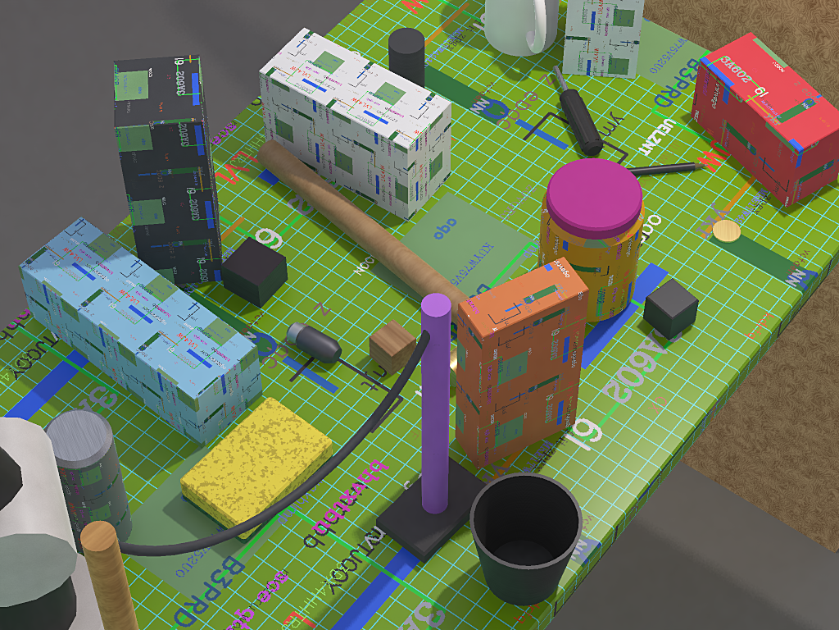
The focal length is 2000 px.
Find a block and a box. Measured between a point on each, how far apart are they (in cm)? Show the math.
Block: at (254, 272), depth ≈ 170.6 cm
Box: at (357, 123), depth ≈ 172.2 cm
Difference in the image plane ≈ 15.6 cm
Depth difference = 172.2 − 170.6 = 1.6 cm
Straight-line distance = √(difference in the image plane² + depth difference²) = √(15.6² + 1.6²) = 15.7 cm
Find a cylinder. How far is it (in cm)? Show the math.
Location: (407, 55)
Edge pixels: (406, 28), (406, 79)
Apparent span = 79 − 28 = 51 px
True span ≈ 4.6 cm
Distance = focal length × true span / apparent span = 2000 × 4.6 / 51 = 180.4 cm
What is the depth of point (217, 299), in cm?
172.9
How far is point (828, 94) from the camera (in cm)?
202.2
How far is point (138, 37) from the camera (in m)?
3.137
